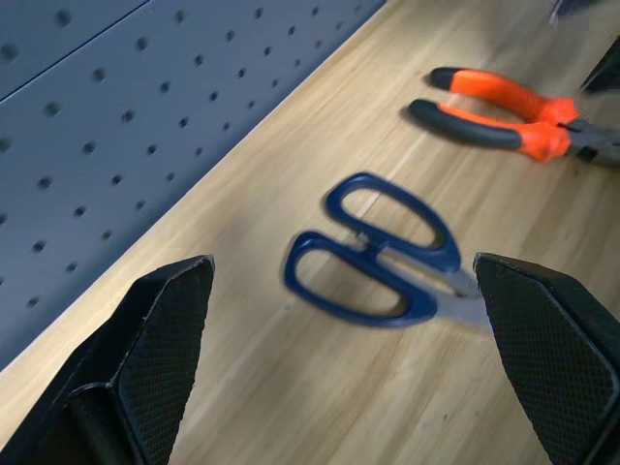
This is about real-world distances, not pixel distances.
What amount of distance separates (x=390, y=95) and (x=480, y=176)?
8.6 cm

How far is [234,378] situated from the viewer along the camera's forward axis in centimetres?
18.4

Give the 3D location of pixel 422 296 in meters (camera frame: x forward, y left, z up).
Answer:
(0.187, -0.056, -0.030)

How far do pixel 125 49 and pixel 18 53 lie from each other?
0.136 feet

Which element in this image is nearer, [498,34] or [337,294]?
[337,294]

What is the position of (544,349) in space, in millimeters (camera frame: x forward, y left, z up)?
(71, -44, -22)

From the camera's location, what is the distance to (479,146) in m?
0.237

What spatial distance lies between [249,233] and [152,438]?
159 millimetres

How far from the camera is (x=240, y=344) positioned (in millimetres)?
192

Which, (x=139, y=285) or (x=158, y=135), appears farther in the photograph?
(x=158, y=135)

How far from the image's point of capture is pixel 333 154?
0.796 ft

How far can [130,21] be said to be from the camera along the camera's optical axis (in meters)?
0.164

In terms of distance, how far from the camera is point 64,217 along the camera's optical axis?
0.617ft

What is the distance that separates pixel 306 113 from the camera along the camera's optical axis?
0.262 metres

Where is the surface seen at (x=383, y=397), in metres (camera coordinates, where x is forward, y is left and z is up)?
(0.174, -0.034, -0.074)

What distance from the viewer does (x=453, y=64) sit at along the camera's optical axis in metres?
0.273

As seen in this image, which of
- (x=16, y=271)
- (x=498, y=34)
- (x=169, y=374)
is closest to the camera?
(x=169, y=374)

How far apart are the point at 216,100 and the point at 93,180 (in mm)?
83

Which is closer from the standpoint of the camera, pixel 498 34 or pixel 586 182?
pixel 586 182

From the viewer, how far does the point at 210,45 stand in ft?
0.668

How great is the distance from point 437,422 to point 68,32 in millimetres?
222

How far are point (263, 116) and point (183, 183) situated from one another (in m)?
0.074

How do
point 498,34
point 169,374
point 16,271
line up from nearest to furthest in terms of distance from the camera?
point 169,374 < point 16,271 < point 498,34
